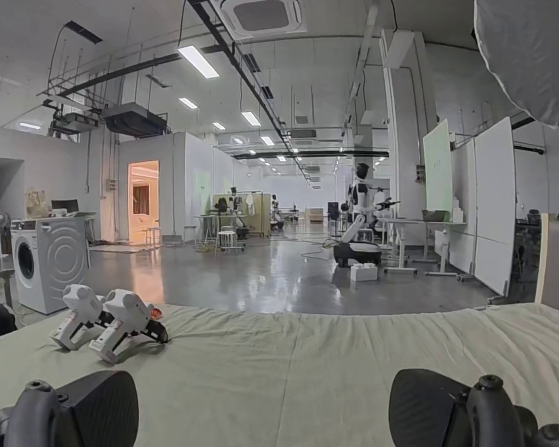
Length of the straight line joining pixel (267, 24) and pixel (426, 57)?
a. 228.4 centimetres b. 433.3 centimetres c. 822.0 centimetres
b.
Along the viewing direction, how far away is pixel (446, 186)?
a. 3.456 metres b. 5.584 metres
a.
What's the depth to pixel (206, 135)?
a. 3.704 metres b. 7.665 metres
b.
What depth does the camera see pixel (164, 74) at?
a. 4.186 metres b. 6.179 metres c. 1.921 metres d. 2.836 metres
b.
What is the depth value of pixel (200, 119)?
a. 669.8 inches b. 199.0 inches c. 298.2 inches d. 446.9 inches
c.
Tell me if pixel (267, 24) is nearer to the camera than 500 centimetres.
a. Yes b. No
a.
